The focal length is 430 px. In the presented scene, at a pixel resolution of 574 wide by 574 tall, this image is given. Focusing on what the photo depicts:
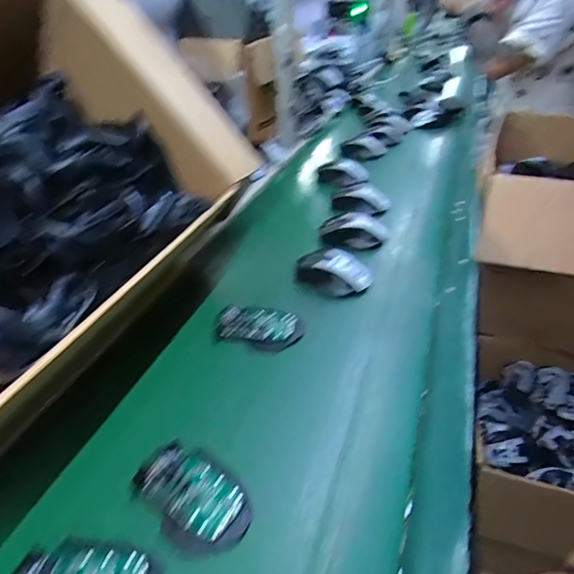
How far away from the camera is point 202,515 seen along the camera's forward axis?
376 millimetres

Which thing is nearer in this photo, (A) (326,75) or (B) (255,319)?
(B) (255,319)

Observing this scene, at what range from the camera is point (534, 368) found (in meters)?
1.005

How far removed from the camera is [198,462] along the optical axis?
1.366 ft

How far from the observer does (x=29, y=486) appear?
0.670 m

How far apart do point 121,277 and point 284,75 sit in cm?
74.1

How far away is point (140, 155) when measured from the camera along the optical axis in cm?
62.5

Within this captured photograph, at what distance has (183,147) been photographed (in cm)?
64.9

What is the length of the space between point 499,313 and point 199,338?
0.746 metres

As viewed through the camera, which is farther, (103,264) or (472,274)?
(472,274)

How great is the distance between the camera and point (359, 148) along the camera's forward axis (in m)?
1.108

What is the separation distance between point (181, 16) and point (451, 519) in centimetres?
114.8

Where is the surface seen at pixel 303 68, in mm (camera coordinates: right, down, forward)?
(58, -769, 1537)

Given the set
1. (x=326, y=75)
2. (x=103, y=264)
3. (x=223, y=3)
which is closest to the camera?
(x=103, y=264)

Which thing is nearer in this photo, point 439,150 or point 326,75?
point 439,150

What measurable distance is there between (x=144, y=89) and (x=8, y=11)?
256mm

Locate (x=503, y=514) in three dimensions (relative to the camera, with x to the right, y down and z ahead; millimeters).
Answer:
(400, 421, 777)

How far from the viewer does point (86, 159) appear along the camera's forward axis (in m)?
0.592

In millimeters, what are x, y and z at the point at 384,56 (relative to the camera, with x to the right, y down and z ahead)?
(458, -1078, 2030)

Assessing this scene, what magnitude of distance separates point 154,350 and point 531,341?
2.811 ft

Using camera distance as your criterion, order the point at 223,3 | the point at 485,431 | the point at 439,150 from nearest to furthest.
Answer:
the point at 485,431
the point at 223,3
the point at 439,150

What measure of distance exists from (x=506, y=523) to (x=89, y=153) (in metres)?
0.935

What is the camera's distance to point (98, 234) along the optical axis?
21.65 inches
